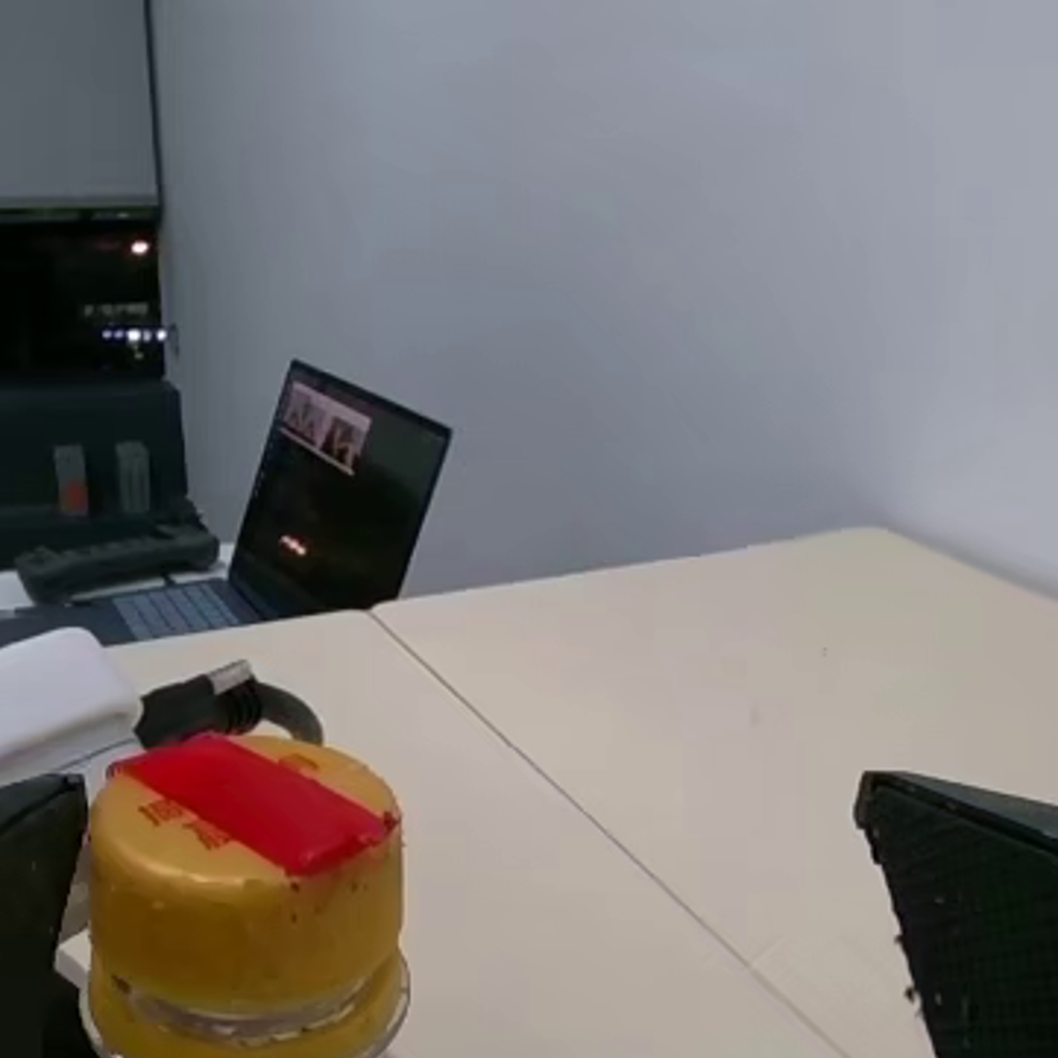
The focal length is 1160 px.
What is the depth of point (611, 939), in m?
0.435
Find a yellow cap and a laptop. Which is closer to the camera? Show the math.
Yellow cap: at (244, 971), depth ≈ 9.2 cm
Laptop: at (335, 429), depth ≈ 114.3 cm
Compare the depths: 9.2 < 114.3
Answer: yellow cap
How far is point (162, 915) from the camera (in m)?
0.091
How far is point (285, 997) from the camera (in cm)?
9.4
